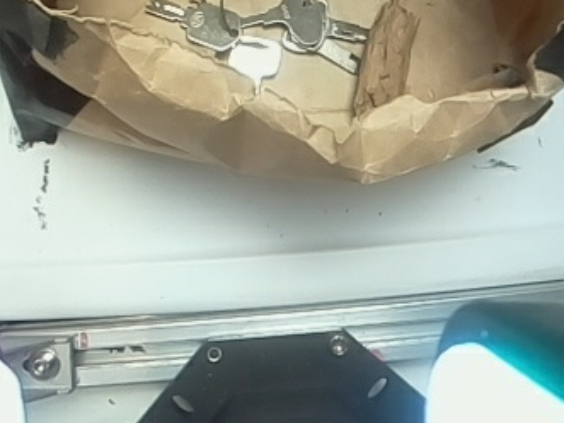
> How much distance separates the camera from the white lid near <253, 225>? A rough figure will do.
Around 0.29 m.
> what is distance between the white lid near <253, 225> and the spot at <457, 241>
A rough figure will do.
My estimate is 0.10 m.
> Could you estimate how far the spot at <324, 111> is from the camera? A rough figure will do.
0.29 m.
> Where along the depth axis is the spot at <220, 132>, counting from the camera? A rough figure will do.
Around 0.18 m.
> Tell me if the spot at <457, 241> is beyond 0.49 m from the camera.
Nope.
